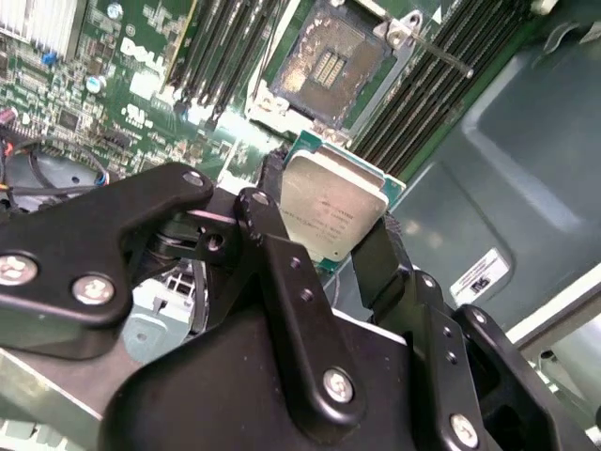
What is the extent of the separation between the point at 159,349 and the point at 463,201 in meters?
0.212

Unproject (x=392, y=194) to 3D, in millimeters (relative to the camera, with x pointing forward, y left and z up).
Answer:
(157, -40, 12)

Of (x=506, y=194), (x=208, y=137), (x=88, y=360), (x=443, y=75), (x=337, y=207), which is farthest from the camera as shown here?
(x=208, y=137)

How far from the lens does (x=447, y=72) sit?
0.737ft

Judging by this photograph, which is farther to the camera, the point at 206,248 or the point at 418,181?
the point at 418,181

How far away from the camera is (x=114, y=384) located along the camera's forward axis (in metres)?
0.060

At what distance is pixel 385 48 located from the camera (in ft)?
0.707

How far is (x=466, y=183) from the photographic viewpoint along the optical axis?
211 millimetres

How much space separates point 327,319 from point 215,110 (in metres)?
0.193

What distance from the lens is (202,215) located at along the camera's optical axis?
104mm

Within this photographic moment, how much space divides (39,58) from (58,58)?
0.044 feet

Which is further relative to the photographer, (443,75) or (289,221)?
(443,75)

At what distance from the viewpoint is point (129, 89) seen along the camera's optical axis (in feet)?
0.761

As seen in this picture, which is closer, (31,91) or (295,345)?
(295,345)

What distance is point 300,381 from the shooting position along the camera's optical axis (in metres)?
0.062

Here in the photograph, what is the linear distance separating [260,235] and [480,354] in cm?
7.2

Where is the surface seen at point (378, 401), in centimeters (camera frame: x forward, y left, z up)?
(7.4, -1.6, -3.6)

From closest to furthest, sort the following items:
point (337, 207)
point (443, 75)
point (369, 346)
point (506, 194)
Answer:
point (369, 346), point (337, 207), point (506, 194), point (443, 75)

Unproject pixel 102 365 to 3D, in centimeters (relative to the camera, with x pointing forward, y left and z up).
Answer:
(6.2, 3.3, -2.4)

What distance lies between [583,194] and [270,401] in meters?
0.153

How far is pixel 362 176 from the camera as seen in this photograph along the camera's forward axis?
14.9 centimetres

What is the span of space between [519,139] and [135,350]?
0.870ft

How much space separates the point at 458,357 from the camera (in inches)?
3.48
